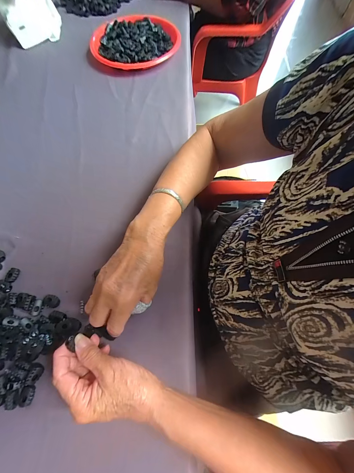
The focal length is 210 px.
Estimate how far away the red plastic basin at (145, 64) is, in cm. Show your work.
Opposite edges: (89, 43), (181, 43)
Real size ≈ 23.2 cm
Size in pixels = 181 - 89 = 92 px
Distance from the camera = focal length × real size / size in pixels = 210 × 23.2 / 92 = 53.0 cm
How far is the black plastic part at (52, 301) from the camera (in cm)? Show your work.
Opposite edges: (42, 301), (60, 301)
Real size ≈ 2.7 cm
Size in pixels = 60 - 42 = 18 px
Distance from the camera = focal length × real size / size in pixels = 210 × 2.7 / 18 = 31.5 cm
